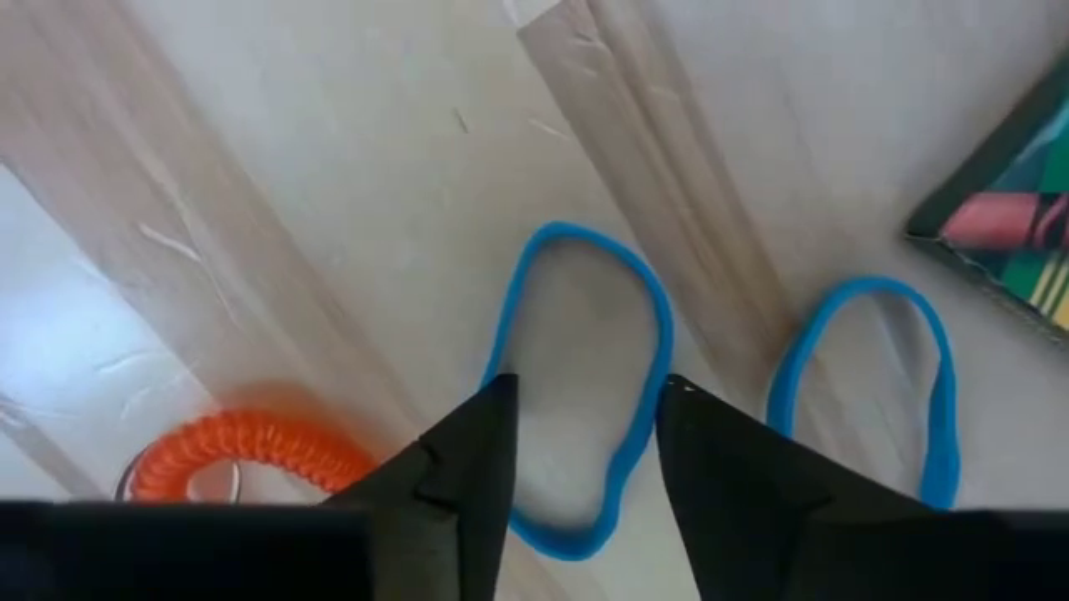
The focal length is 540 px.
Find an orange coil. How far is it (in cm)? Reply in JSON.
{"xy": [239, 451], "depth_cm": 10.0}
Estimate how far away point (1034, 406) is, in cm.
10.2
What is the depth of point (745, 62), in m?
0.083
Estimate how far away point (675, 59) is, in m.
0.082
